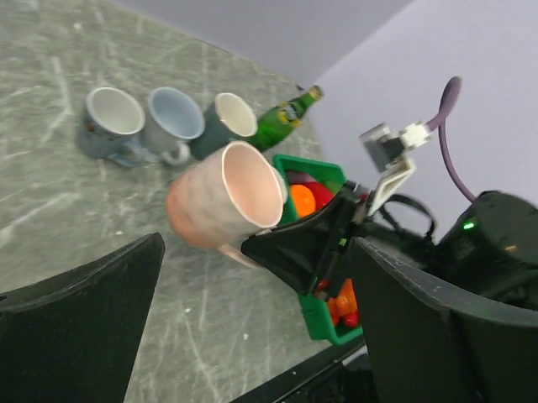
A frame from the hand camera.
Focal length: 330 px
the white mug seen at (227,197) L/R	Left.
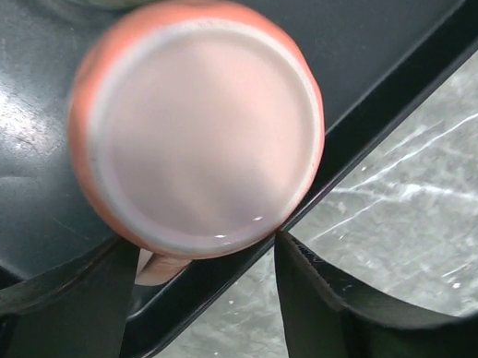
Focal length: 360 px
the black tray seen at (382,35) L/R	Right.
